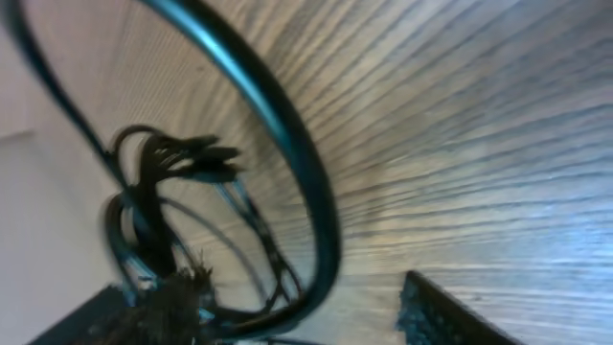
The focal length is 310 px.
sensor-to-pixel <425, 183> distance: 16.6 cm
viewer distance to pixel <525, 33>: 11.4 cm
pixel <571, 225> compared to pixel <430, 214>, nearer: Pixel <571, 225>
camera depth of pixel <382, 221>: 19.6 cm
estimated 3D distance, pixel <571, 225> to pixel <428, 229>: 6.4 cm
pixel <428, 229> vs pixel <99, 89> closest: Pixel <428, 229>
